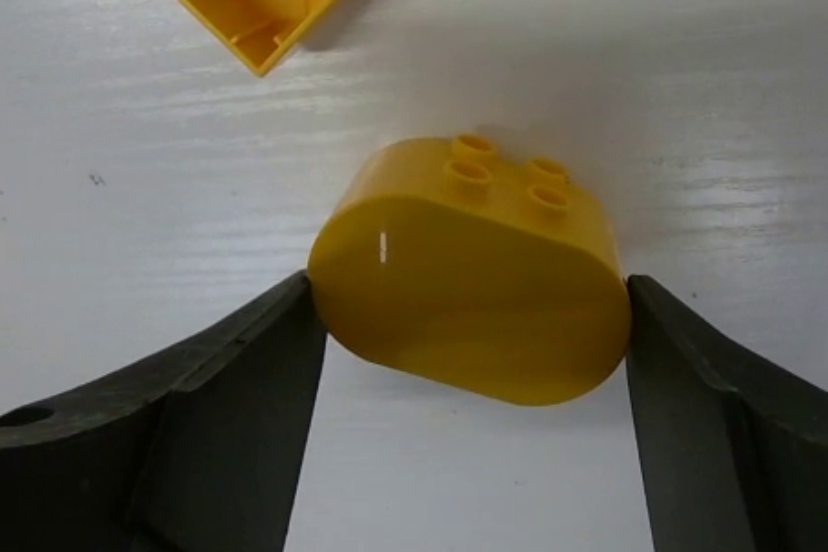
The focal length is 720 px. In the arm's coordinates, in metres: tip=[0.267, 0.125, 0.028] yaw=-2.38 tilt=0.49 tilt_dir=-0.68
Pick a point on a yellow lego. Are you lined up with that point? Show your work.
Yellow lego: at (463, 266)
Where the gripper would land: (474, 290)
Gap right in the image ≈ 0.000 m
Gap up in the image ≈ 0.013 m
Image right, in the arm's axes = (cos(yaw), sin(yaw)) = (cos(-2.38), sin(-2.38)) = (-0.724, -0.690)
Image up, in the arm's axes = (-sin(yaw), cos(yaw)) = (0.690, -0.724)
Move = gap right · image right + gap up · image up = 0.000 · (-0.724, -0.690) + 0.013 · (0.690, -0.724) = (0.009, -0.009) m
Goal = tip + move = (0.267, 0.125) + (0.009, -0.009) = (0.276, 0.116) m
Length of the move = √(0.009² + (-0.009)²) = 0.013 m
Lined up (within 0.02 m)? 0.013 < 0.02, so yes
